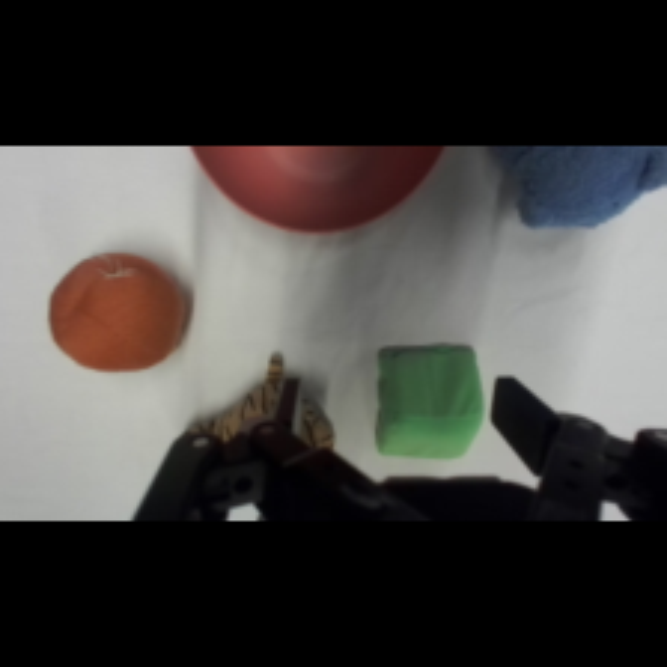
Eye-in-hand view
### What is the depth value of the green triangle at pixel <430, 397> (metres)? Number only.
0.290

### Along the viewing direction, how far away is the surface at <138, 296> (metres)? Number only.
0.256

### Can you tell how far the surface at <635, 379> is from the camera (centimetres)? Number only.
32.3

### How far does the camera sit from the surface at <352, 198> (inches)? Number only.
10.4

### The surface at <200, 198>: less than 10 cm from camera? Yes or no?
no

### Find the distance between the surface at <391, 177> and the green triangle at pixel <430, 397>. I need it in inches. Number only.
6.7

